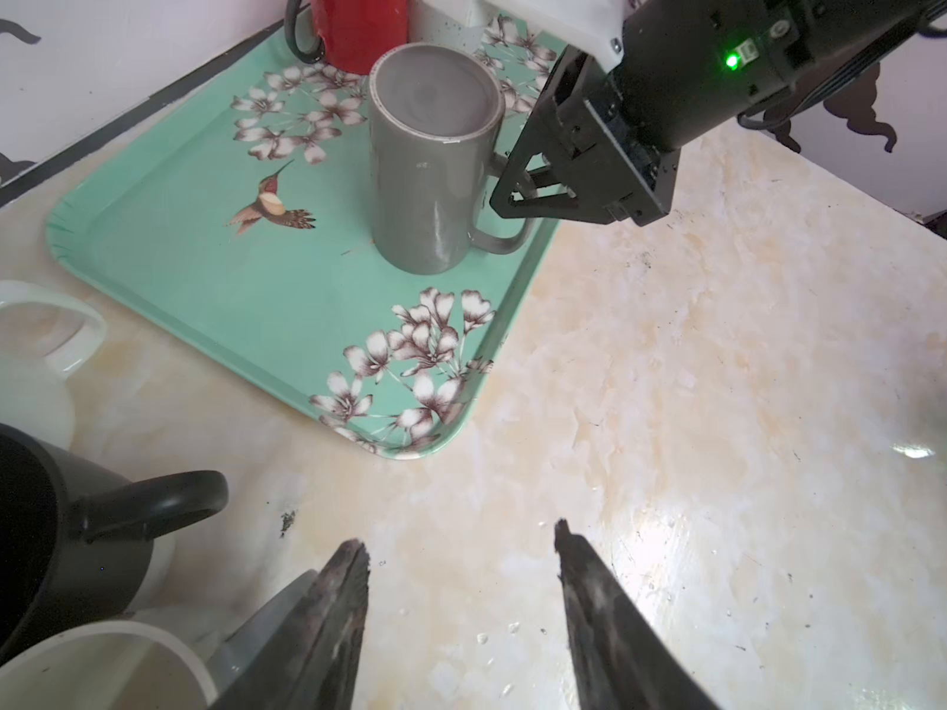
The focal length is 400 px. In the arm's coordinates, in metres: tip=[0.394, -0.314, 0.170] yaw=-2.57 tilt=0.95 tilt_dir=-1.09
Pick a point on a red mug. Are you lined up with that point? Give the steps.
Red mug: at (360, 28)
Spot straight below the gripper: (423, 562)
Error right in the picture: about -0.072 m
Error up in the picture: about 0.390 m
Picture right, in the arm's axes = (cos(yaw), sin(yaw)) = (cos(-2.57), sin(-2.57)) = (-0.841, -0.541)
Picture up, in the arm's axes = (-sin(yaw), cos(yaw)) = (0.541, -0.841)
Move = error right * picture right + error up * picture up = -0.072 * (-0.841, -0.541) + 0.390 * (0.541, -0.841) = (0.272, -0.289) m
Target = tip + move = (0.394, -0.314) + (0.272, -0.289) = (0.666, -0.603) m
Distance to move = sqrt(0.272^2 + (-0.289)^2) = 0.397 m
Lined up (within 0.02 m)? 0.397 >= 0.02, so no
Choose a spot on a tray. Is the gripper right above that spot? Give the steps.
Tray: at (372, 344)
Spot straight below the gripper: (423, 562)
Error right in the picture: about -0.040 m
Error up in the picture: about 0.127 m
Picture right, in the arm's axes = (cos(yaw), sin(yaw)) = (cos(-2.57), sin(-2.57)) = (-0.841, -0.541)
Picture up, in the arm's axes = (-sin(yaw), cos(yaw)) = (0.541, -0.841)
Move = error right * picture right + error up * picture up = -0.040 * (-0.841, -0.541) + 0.127 * (0.541, -0.841) = (0.102, -0.085) m
Target = tip + move = (0.394, -0.314) + (0.102, -0.085) = (0.496, -0.399) m
Distance to move = sqrt(0.102^2 + (-0.085)^2) = 0.133 m
Lined up (within 0.02 m)? 0.133 >= 0.02, so no
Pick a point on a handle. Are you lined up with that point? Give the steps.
Handle: at (147, 509)
Spot straight below the gripper: (423, 562)
Error right in the picture: about -0.109 m
Error up in the picture: about 0.018 m
Picture right, in the arm's axes = (cos(yaw), sin(yaw)) = (cos(-2.57), sin(-2.57)) = (-0.841, -0.541)
Picture up, in the arm's axes = (-sin(yaw), cos(yaw)) = (0.541, -0.841)
Move = error right * picture right + error up * picture up = -0.109 * (-0.841, -0.541) + 0.018 * (0.541, -0.841) = (0.101, 0.044) m
Target = tip + move = (0.394, -0.314) + (0.101, 0.044) = (0.495, -0.270) m
Distance to move = sqrt(0.101^2 + 0.044^2) = 0.110 m
Lined up (within 0.02 m)? 0.110 >= 0.02, so no
